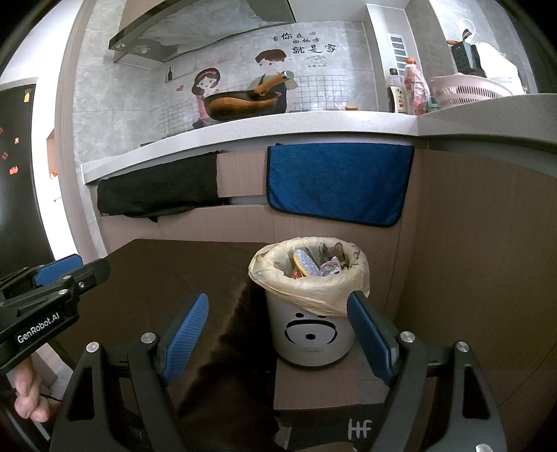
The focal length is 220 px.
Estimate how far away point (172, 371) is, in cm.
6.4
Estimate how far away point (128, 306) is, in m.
0.359
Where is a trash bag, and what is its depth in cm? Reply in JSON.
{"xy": [323, 295], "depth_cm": 37.5}
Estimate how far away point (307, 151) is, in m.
0.497
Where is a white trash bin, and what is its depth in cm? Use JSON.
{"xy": [312, 331], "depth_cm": 41.9}
